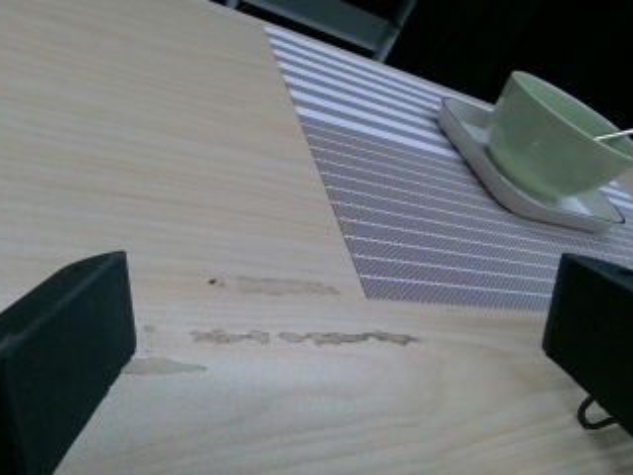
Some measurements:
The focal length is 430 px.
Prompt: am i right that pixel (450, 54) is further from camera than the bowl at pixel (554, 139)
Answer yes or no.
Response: yes

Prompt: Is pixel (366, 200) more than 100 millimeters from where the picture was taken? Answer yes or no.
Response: yes

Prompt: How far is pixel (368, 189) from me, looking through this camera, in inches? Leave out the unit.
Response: 10.5

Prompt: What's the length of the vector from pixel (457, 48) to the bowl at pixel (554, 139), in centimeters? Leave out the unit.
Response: 139.1

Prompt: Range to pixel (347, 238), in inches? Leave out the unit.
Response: 8.7

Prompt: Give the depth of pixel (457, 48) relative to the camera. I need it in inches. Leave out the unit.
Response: 60.3

